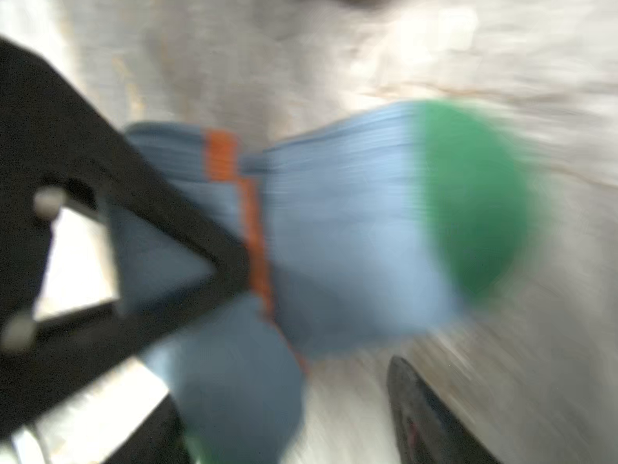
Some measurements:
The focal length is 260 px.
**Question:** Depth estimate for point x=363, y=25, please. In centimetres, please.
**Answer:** It's roughly 11.7cm from the lens.

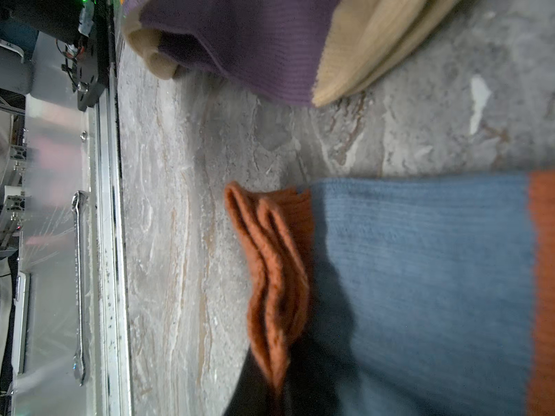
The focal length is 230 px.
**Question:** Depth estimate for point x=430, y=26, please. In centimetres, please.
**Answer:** It's roughly 6.4cm from the lens.

